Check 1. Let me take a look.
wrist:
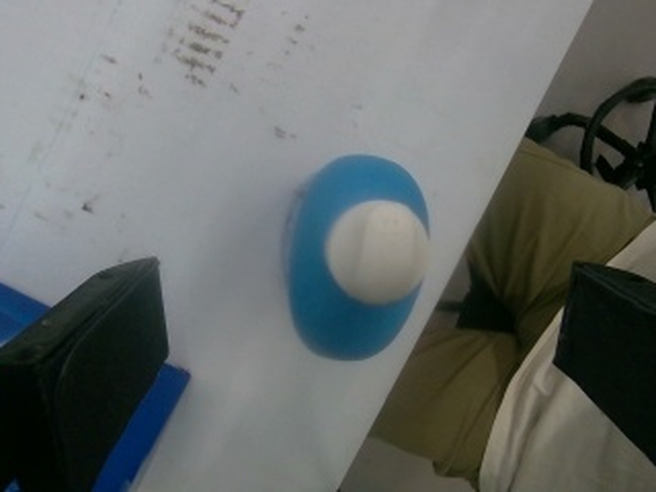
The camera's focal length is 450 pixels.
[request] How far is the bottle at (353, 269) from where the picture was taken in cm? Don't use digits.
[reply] Fourteen centimetres.
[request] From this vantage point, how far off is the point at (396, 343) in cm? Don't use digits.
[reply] Thirty-four centimetres.
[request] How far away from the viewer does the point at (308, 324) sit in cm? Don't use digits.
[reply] Seventeen centimetres.
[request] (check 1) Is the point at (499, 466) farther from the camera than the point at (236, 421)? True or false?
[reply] True.
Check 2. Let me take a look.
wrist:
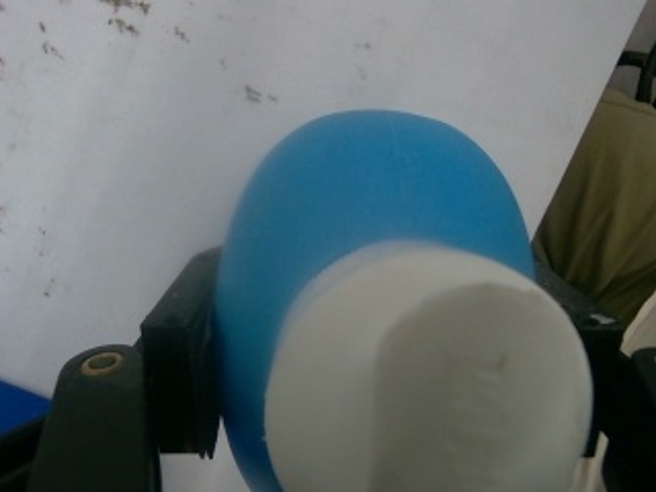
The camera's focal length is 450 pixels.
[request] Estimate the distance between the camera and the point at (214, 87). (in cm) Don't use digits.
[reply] Twenty-two centimetres.
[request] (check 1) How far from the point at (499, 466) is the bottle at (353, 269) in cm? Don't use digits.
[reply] Forty-three centimetres.
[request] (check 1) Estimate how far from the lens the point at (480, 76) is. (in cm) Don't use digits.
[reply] Thirty-three centimetres.
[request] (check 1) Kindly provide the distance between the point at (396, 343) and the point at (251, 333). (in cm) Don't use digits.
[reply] Eleven centimetres.
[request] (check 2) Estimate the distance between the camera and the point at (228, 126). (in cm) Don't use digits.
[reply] Twenty-two centimetres.
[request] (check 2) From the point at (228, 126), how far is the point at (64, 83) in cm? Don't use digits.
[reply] Eight centimetres.
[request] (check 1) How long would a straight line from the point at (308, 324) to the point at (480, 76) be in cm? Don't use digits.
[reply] Twenty-six centimetres.
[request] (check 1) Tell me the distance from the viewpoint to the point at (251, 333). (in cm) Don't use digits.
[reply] Thirty-two centimetres.
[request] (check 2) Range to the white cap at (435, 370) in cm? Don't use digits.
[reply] Five centimetres.
